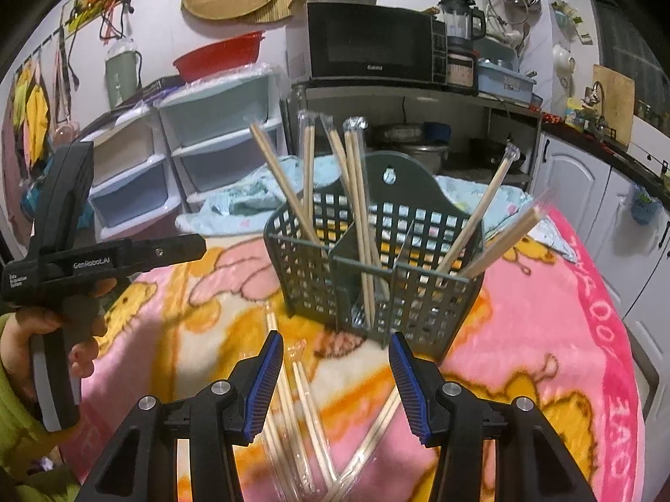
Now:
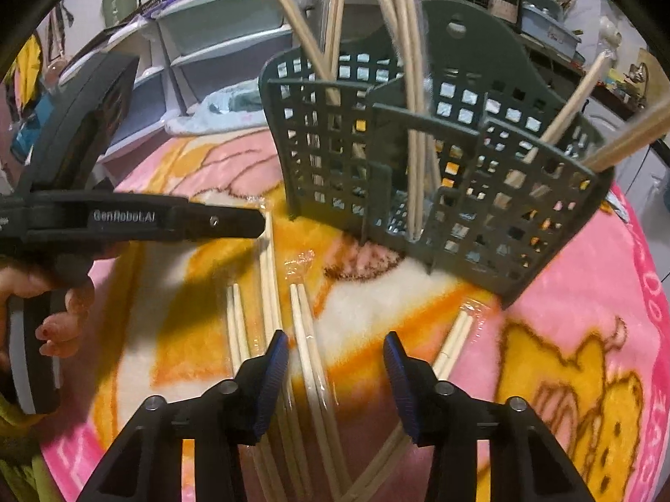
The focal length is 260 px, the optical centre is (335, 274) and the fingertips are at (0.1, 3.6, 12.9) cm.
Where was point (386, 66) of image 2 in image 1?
[345, 207]
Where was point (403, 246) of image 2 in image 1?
[364, 333]
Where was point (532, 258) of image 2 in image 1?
[445, 333]
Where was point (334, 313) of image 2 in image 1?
[321, 378]
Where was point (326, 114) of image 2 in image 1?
[307, 259]
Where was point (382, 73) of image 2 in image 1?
[343, 213]
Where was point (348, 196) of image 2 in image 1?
[325, 305]
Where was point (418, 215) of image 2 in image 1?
[371, 313]
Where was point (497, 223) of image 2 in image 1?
[418, 316]
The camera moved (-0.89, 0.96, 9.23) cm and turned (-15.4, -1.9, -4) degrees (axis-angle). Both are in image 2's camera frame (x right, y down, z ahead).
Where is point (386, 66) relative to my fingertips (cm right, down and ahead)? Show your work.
In image 1: (345, 207)
Lens distortion: too large to triangulate
Depth by eye ≈ 12.7 cm
Right of the camera ≈ 3.3 cm
Down from the camera ≈ -13.5 cm
From the fingertips = (right, down, depth) - fingertips = (3.3, -13.5, 12.7) - (0.1, 3.6, 12.9) = (3.2, -17.1, -0.2) cm
If I closed now, would that point be between the fingertips? no
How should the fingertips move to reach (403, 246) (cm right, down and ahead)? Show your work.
In image 1: (364, 333)
Lens distortion: small
Corrected for the turn = (364, 333) rotated by (15.4, 1.9, 4) degrees = (370, 264)
Disparity in x = 370 - 403 = -33 px
Pixels from centre = 370 - 335 = 35 px
Depth = (focal length * move right - pixels from centre * move ahead) / disparity = (260 * (-0.89) - 35 * 9.23) / (-33) = (-231.4 - 323.05) / (-33) = -554.45 / (-33) = 16.8 cm
Right of the camera = (x - centre x) * depth / focal length = (403 - 335) * 16.8 / 260 = 4.4 cm
Down from the camera = (y - centre y) * depth / focal length = (246 - 274) * 16.8 / 260 = -1.8 cm
From the fingertips = (right, down, depth) - fingertips = (4.4, -1.8, 16.8) - (0.1, 3.6, 12.9) = (4.3, -5.4, 3.9) cm
If I closed now, would that point be between the fingertips? no
